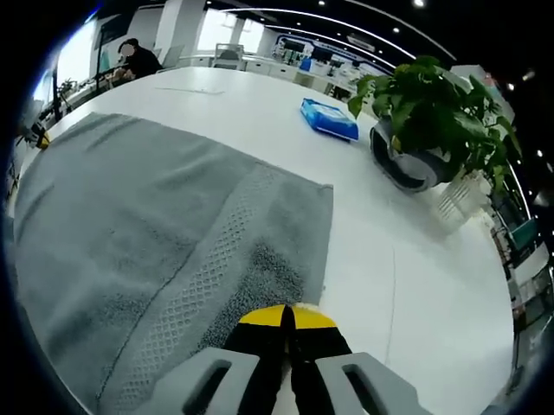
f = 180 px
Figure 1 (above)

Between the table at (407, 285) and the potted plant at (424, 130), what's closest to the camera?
The closer one is the table.
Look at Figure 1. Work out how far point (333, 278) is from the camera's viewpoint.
Estimated at 14.5 centimetres.
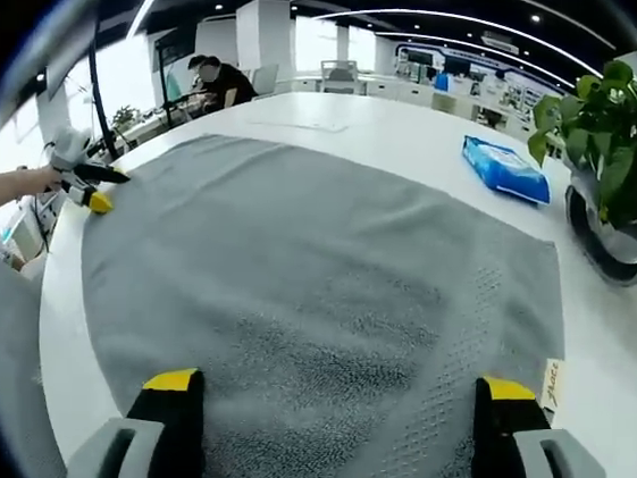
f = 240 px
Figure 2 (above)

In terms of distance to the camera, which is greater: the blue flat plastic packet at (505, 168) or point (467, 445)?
That's the blue flat plastic packet at (505, 168).
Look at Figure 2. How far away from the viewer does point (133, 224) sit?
Around 23.2 centimetres.
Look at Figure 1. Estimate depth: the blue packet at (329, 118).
Estimated at 32.9 centimetres.
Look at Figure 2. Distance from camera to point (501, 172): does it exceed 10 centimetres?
Yes
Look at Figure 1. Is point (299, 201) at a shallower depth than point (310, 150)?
Yes
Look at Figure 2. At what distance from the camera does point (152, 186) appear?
31.2 centimetres or so.
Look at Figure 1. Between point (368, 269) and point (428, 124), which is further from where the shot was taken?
It would be point (428, 124).
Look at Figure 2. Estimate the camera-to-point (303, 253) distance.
About 17.6 centimetres from the camera.
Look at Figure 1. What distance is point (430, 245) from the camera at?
Around 22.2 centimetres.
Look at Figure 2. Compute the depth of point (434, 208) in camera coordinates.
Close to 21.8 centimetres.
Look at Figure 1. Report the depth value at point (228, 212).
Close to 15.2 centimetres.
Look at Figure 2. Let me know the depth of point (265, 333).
Depth: 12.8 centimetres.
